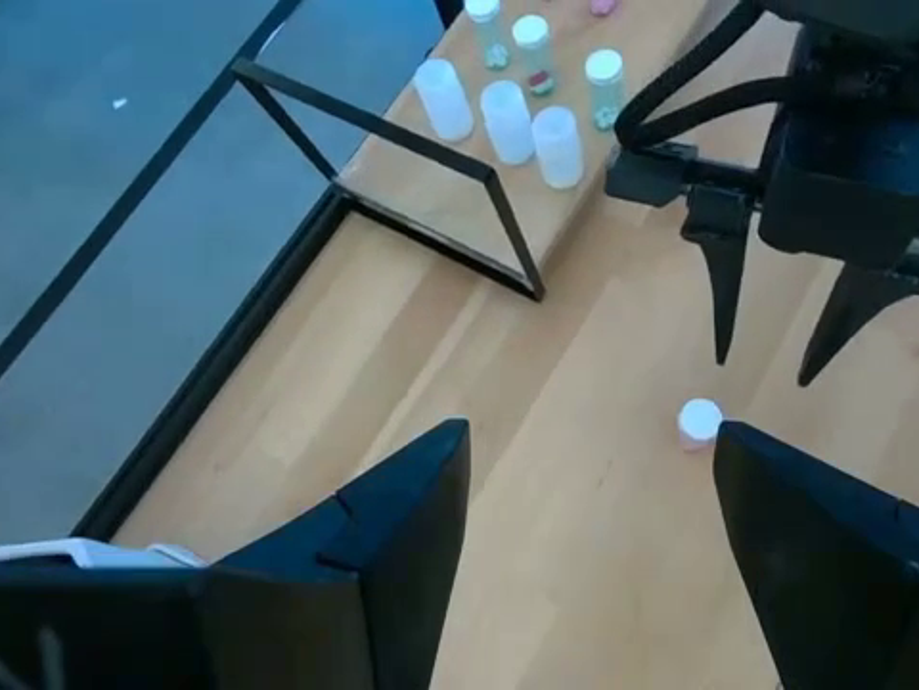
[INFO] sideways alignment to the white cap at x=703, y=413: 96 mm to the right
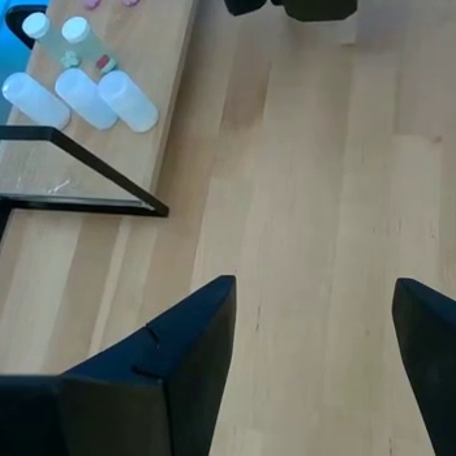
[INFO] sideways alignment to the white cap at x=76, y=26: 214 mm to the left
